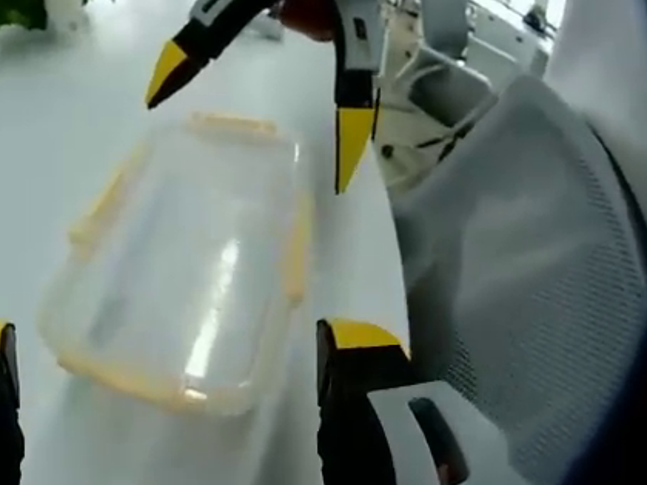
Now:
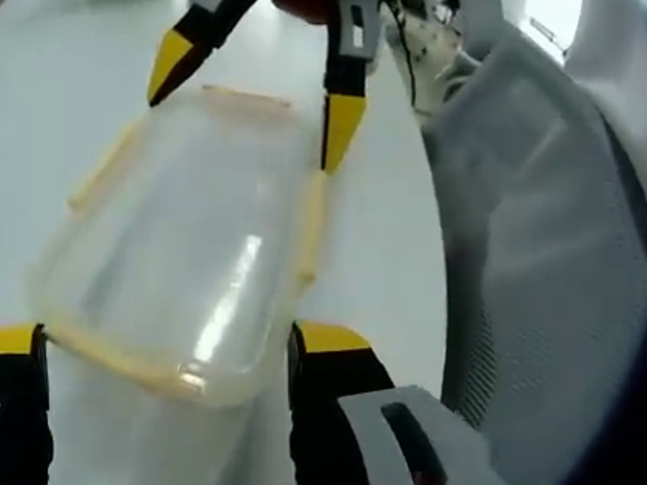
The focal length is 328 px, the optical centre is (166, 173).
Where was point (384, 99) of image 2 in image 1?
hidden
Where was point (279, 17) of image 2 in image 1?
hidden
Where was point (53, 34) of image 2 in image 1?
out of view
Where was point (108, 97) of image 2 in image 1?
out of view
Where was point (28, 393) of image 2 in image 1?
on the gripper
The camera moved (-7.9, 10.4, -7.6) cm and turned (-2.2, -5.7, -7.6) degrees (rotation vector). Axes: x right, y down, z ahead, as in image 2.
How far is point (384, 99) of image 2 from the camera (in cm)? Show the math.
In image 1: hidden, so can't triangulate
Estimated depth: about 33.8 cm
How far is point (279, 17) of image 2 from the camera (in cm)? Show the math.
In image 1: hidden, so can't triangulate
Estimated depth: about 54.0 cm
